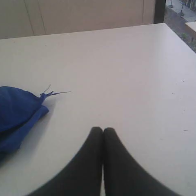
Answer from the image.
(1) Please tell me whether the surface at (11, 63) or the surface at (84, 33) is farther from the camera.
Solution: the surface at (84, 33)
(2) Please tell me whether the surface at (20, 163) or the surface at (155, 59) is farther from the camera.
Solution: the surface at (155, 59)
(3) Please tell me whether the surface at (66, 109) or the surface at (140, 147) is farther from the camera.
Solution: the surface at (66, 109)
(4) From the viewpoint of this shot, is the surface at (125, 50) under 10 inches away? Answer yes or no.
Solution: no
